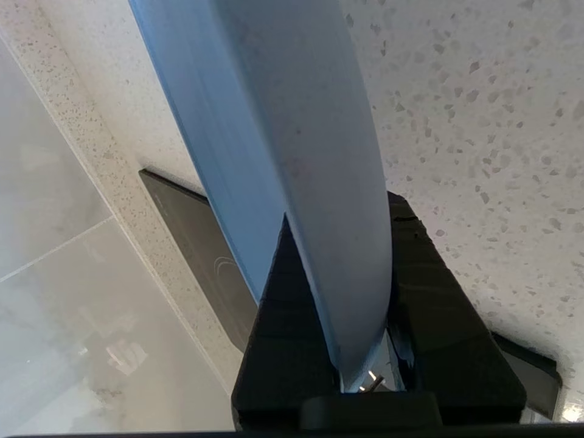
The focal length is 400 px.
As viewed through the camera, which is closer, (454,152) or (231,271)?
(454,152)

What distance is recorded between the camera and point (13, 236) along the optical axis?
0.451 metres

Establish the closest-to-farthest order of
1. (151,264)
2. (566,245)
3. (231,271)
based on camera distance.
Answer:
1. (566,245)
2. (231,271)
3. (151,264)

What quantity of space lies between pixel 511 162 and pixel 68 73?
17.94 inches

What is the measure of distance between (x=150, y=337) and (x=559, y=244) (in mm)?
577

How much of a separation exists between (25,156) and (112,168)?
0.086 meters

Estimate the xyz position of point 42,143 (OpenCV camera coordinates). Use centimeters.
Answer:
(-27.4, -8.3, 44.6)

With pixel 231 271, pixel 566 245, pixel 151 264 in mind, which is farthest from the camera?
pixel 151 264

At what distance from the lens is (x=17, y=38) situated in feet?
1.318

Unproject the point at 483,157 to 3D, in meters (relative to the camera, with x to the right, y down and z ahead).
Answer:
(0.061, -0.020, 0.123)

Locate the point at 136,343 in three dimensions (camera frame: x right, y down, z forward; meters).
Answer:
(-0.224, 0.180, 0.576)

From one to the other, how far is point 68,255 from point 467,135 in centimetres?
49.8

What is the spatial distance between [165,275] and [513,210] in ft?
1.679

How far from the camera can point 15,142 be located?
431 millimetres

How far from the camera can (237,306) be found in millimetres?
452

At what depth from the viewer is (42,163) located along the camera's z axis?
0.451 m

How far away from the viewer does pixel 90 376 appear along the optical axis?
0.546 meters

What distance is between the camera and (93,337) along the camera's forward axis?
1.755 ft

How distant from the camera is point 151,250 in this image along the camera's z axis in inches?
21.36

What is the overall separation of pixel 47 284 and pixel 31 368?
11.1 centimetres

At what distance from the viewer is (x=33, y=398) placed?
507 mm

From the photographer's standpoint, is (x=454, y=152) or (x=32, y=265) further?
(x=32, y=265)
